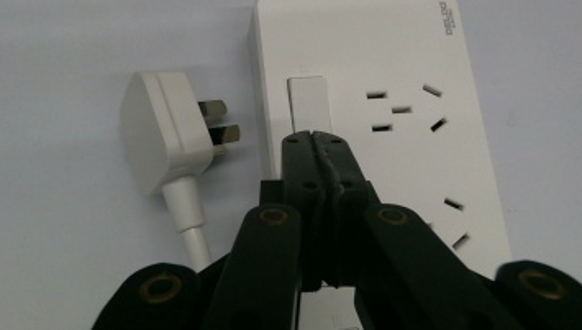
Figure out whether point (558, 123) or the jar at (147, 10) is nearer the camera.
can't see any jar

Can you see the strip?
yes

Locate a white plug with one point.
(159, 130)

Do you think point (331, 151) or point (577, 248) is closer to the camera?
point (331, 151)

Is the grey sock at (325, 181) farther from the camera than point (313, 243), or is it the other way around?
not in this picture

